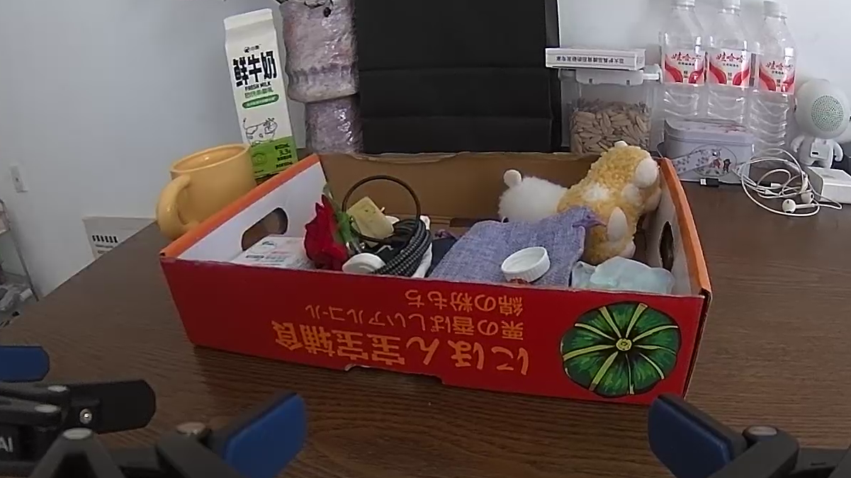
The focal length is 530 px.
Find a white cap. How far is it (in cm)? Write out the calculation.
Position in the image: (525, 265)
Edge pixels: (502, 274), (549, 258)
Apparent size = sqrt((549 - 502)^2 + (274 - 258)^2) = 50 px
Real size: about 3.0 cm
Depth = focal length * real size / apparent size = 530 * 3.0 / 50 = 31.8 cm
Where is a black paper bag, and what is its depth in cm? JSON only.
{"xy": [457, 30], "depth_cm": 59.1}
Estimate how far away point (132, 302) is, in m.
0.395
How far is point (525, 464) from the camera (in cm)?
23.7
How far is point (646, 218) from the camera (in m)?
0.430
